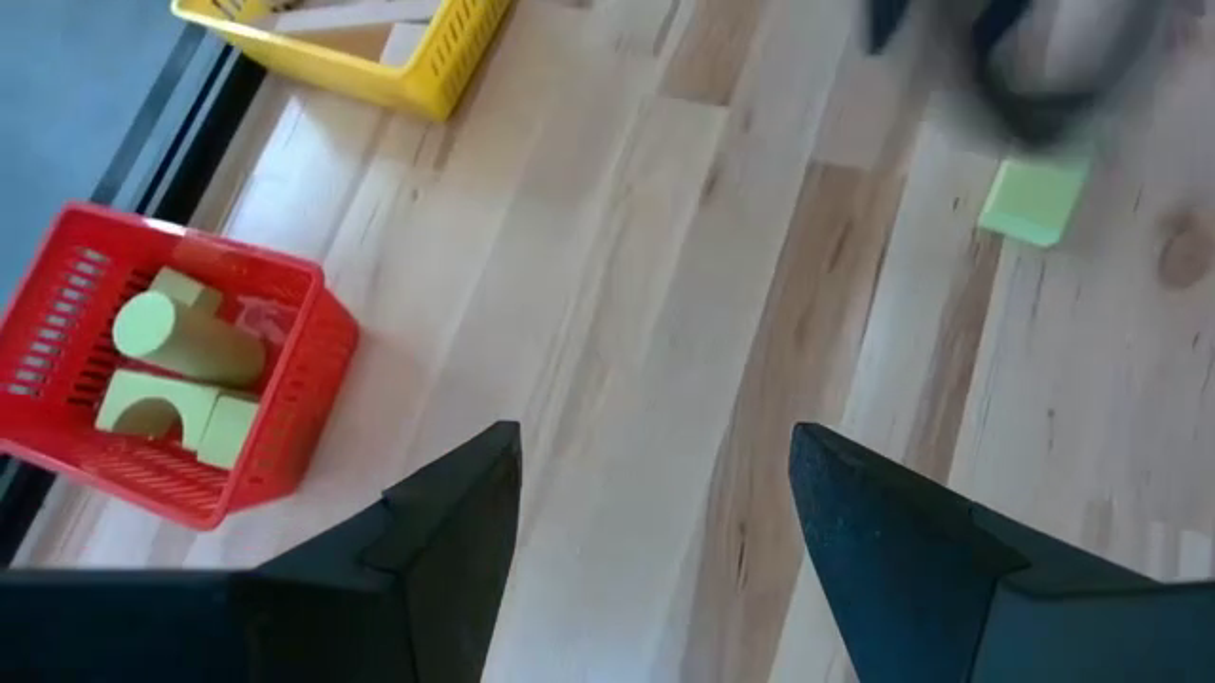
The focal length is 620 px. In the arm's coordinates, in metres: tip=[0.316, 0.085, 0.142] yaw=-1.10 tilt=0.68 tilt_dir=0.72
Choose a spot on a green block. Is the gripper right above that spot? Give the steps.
Green block: at (1037, 200)
Going straight down, the gripper lands at: (712, 505)
Error right in the image ≈ 0.140 m
Error up in the image ≈ 0.118 m
Image right, in the arm's axes = (cos(yaw), sin(yaw)) = (cos(-1.10), sin(-1.10)) = (0.454, -0.891)
Image up, in the arm's axes = (-sin(yaw), cos(yaw)) = (0.891, 0.454)
Move = error right × image right + error up × image up = 0.140 × (0.454, -0.891) + 0.118 × (0.891, 0.454) = (0.169, -0.071) m
Goal = tip + move = (0.316, 0.085) + (0.169, -0.071) = (0.485, 0.014) m
Length of the move = √(0.169² + (-0.071)²) = 0.183 m
Lined up (within 0.02 m)? 0.183 ≥ 0.02, so no
